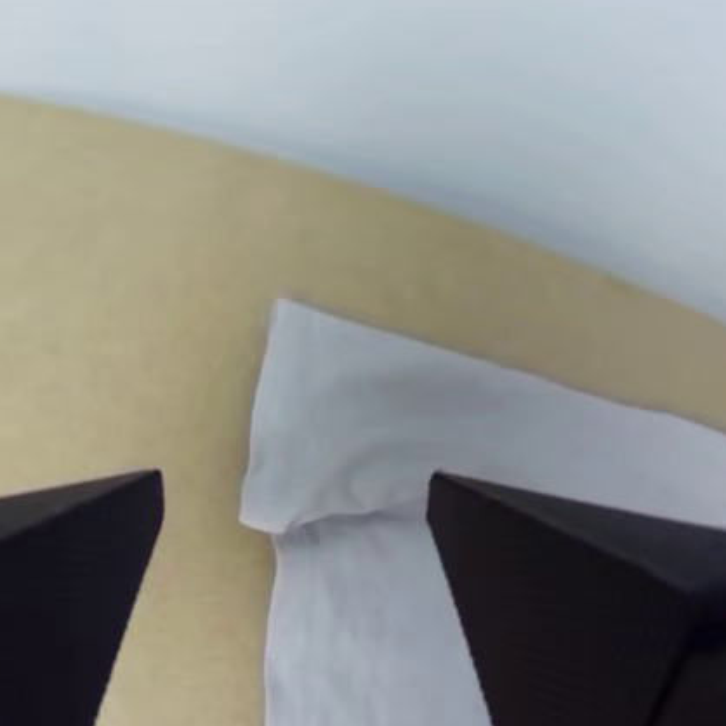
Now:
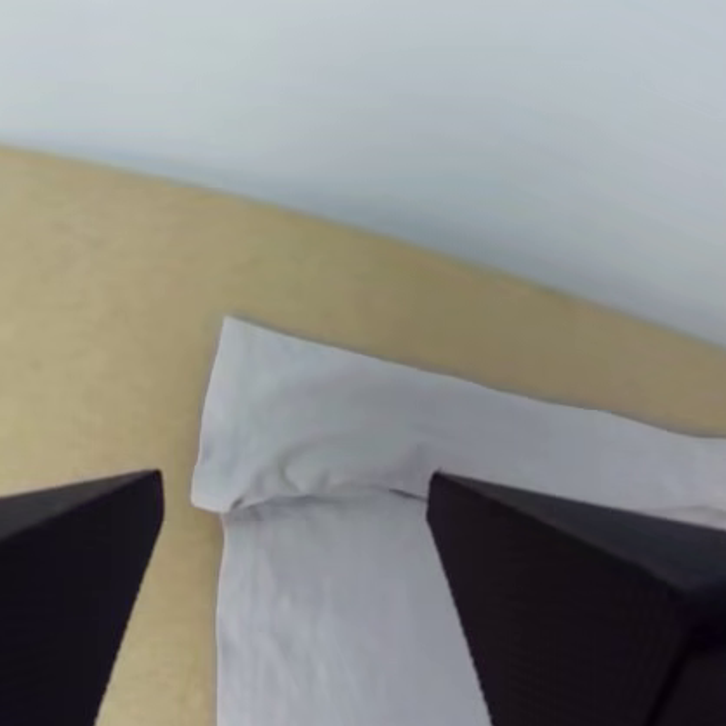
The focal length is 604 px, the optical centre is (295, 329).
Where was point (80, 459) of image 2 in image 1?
[106, 465]
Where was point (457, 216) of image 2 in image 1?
[527, 194]
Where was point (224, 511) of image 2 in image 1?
[278, 531]
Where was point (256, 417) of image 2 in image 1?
[313, 417]
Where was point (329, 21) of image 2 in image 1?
out of view
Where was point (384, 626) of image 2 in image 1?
[452, 662]
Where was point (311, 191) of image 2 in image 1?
[371, 160]
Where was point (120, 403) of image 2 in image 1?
[155, 398]
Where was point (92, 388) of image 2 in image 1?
[122, 378]
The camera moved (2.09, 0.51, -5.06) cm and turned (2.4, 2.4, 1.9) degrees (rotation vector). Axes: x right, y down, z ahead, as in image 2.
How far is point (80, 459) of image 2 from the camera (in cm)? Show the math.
Same point in image 1: (106, 465)
Lens distortion: too large to triangulate
Depth by eye ≈ 29.6 cm
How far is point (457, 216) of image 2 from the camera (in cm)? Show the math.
Same point in image 1: (527, 194)
Lens distortion: too large to triangulate
Depth by eye ≈ 50.9 cm
